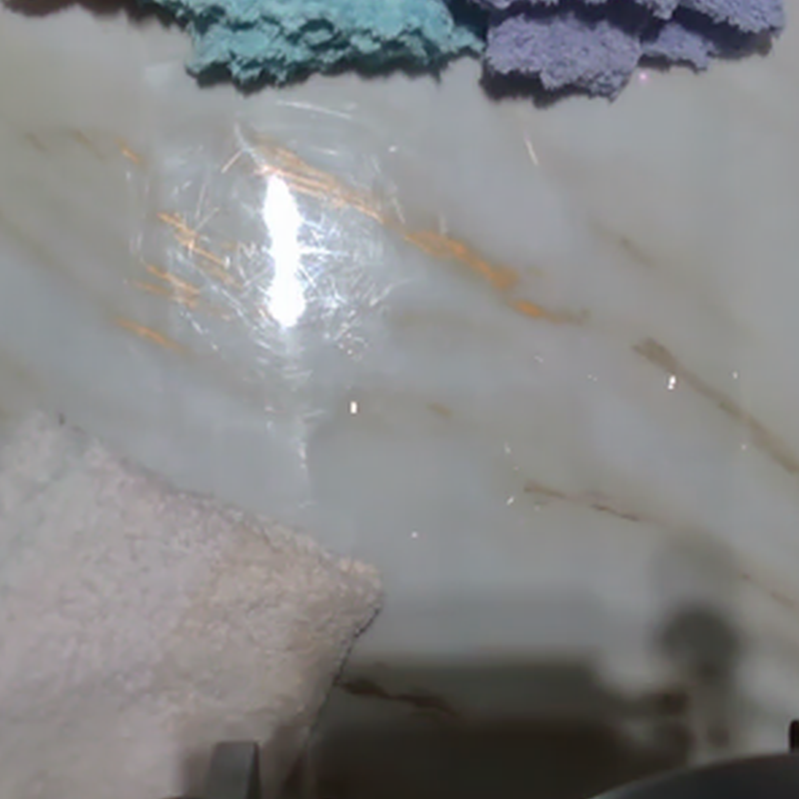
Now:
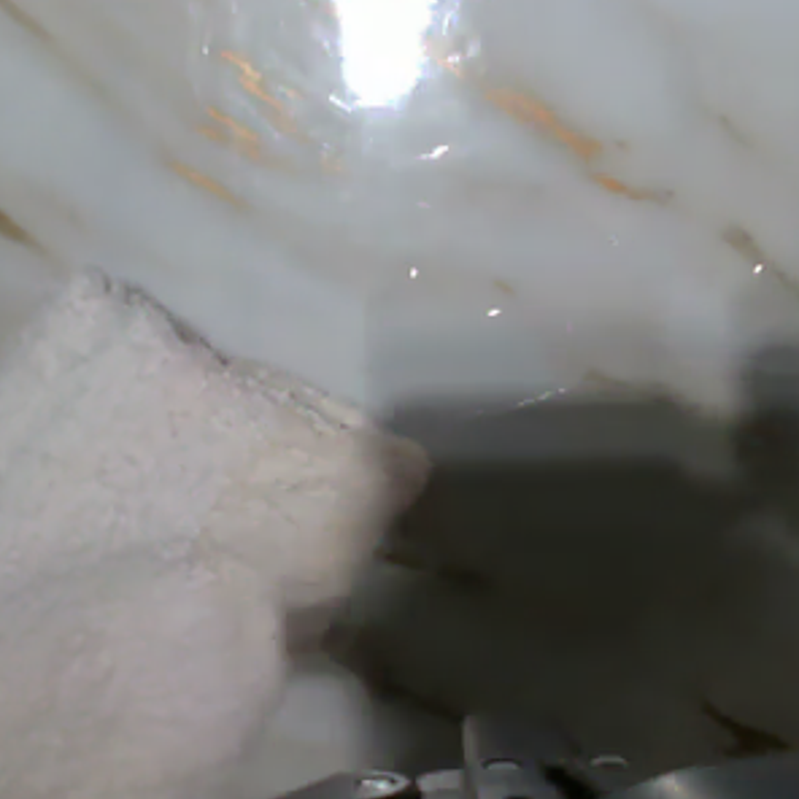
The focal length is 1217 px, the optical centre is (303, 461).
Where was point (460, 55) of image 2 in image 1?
[380, 203]
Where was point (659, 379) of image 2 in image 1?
[596, 488]
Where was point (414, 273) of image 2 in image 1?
[354, 405]
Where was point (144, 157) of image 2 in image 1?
[87, 314]
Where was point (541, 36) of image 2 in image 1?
[450, 182]
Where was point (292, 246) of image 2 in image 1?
[234, 387]
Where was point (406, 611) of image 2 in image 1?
[374, 744]
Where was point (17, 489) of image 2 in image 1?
out of view
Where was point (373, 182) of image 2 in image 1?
[307, 322]
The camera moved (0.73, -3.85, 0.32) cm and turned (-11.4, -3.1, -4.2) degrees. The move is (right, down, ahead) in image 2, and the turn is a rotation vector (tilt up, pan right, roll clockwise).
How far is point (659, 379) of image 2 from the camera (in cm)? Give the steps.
Match in image 1: (596, 488)
Lens distortion: small
Corrected for the turn = (596, 488) rotated by (11.4, 3.1, 4.2) degrees = (678, 267)
Parallax in y = 267 - 379 = -112 px
Pixels from centre = 267 - 461 = -194 px
Depth = (focal length * move down - pixels from centre * move ahead) / parallax = (1217 * (-3.85) - (-194) * 0.32) / (-112) = (-4685.45 - (-62.08)) / (-112) = -4623.37 / (-112) = 41.3 cm
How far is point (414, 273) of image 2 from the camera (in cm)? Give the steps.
Match in image 1: (354, 405)
Lens distortion: small
Corrected for the turn = (354, 405) rotated by (11.4, 3.1, 4.2) degrees = (436, 163)
Parallax in y = 163 - 273 = -110 px
Pixels from centre = 163 - 461 = -298 px
Depth = (focal length * move down - pixels from centre * move ahead) / parallax = (1217 * (-3.85) - (-298) * 0.32) / (-110) = (-4685.45 - (-95.36)) / (-110) = -4590.09 / (-110) = 41.7 cm
